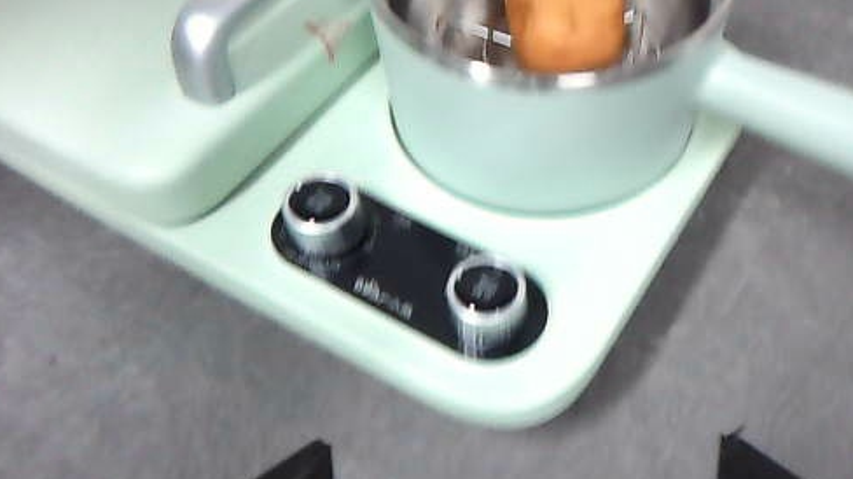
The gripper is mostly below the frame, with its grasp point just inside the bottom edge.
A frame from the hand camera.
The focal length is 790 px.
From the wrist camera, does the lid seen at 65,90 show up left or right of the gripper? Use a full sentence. To bring the tool in line with the lid seen at 65,90, nudge it left.
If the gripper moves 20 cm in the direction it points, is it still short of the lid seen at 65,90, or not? Yep.
